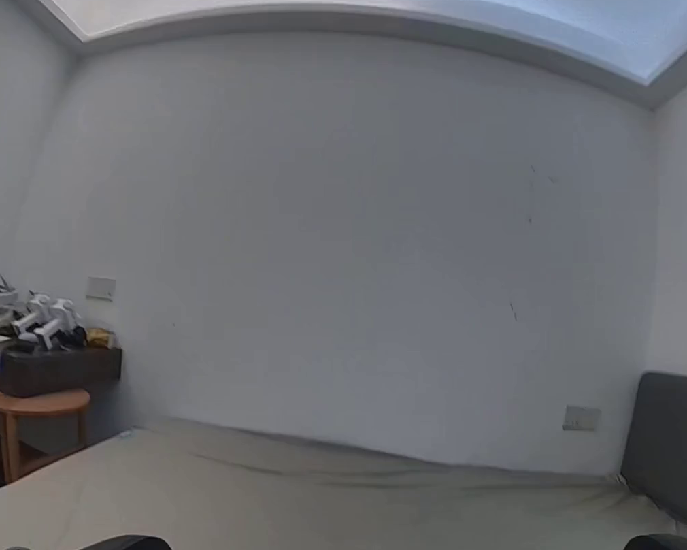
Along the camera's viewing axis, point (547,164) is 1459 millimeters out.
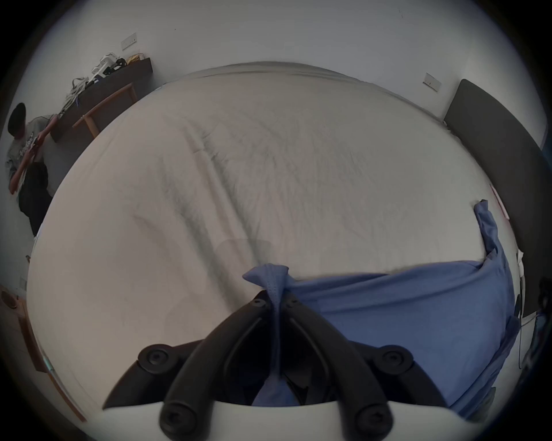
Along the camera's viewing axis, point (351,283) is 126 millimeters out.
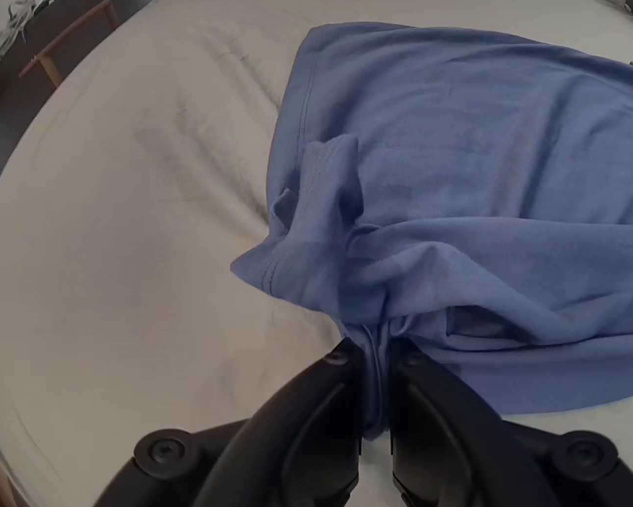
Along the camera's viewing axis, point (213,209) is 160 millimeters out.
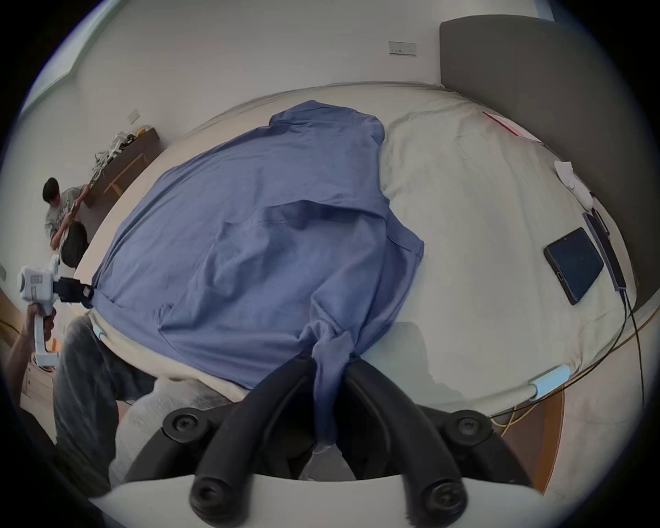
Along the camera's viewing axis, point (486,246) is 151 millimeters out.
